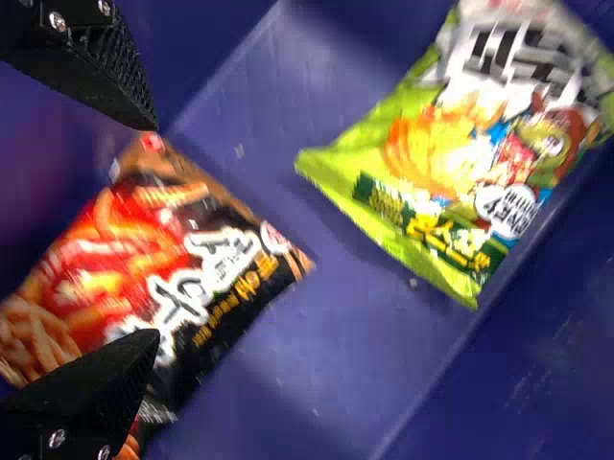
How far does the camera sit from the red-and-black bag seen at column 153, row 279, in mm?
272 mm, roughly.
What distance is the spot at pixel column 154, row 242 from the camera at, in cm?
That's 27.4 cm.
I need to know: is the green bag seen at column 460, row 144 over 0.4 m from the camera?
Nope
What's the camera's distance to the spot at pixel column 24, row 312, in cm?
26.5 cm.
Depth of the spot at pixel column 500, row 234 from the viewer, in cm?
Around 27.6 cm.
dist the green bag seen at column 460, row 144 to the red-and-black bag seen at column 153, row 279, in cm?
Straight line: 24.5 cm.
